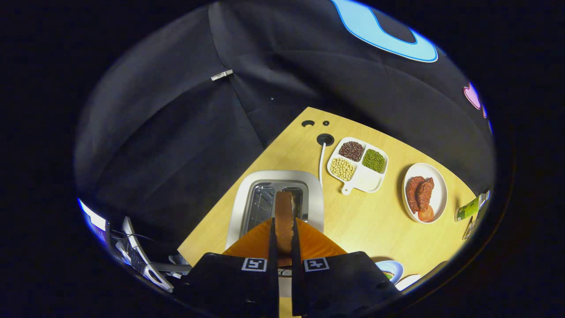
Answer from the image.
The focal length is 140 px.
How far back from the lens is the spot at (326, 177)? In cm, please. Return JSON. Answer: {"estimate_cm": 36}
Find the distance between the spot at (390, 215) and the camera. In cm, please. Return JSON. Answer: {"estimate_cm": 27}
From the camera's point of view, is the spot at (182, 96) or the spot at (211, 142) farther away? Return JSON. Answer: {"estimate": "spot at (211, 142)"}
